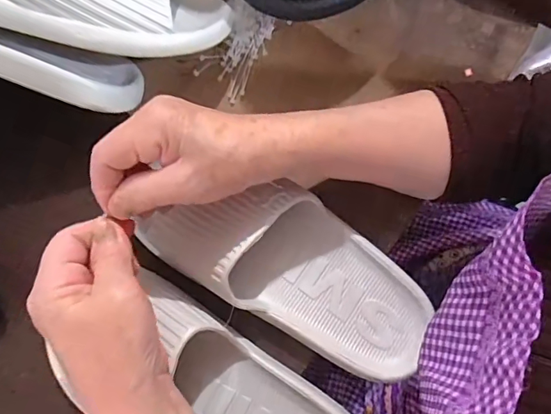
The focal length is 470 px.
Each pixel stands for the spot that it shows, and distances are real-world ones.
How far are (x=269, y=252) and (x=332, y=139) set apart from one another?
0.105m

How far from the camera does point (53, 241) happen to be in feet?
0.913

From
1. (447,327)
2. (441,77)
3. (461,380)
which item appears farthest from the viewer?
(441,77)

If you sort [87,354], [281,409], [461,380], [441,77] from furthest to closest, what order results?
[441,77] → [281,409] → [461,380] → [87,354]

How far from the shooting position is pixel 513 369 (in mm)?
228

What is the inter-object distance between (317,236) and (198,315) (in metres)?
0.107

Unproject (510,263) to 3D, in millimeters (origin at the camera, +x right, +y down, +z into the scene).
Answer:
(125, 30, 249)

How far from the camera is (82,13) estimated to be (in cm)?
33.3

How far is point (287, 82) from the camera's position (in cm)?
42.3

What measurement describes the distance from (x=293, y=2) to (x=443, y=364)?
0.282 meters

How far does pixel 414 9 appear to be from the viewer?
0.429 m

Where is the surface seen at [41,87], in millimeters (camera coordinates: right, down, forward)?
(-175, -89, 352)

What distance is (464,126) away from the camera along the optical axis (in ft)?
1.109

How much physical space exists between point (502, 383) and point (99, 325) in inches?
8.12

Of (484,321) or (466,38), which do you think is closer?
(484,321)

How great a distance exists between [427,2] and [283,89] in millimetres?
157

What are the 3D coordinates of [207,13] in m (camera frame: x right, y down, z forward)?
(-0.060, -0.170, 0.413)

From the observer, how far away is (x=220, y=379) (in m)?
0.349

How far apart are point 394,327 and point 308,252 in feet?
0.278

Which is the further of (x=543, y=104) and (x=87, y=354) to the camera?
(x=543, y=104)

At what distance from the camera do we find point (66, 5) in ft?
1.077

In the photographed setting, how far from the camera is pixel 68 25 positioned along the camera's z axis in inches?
13.15
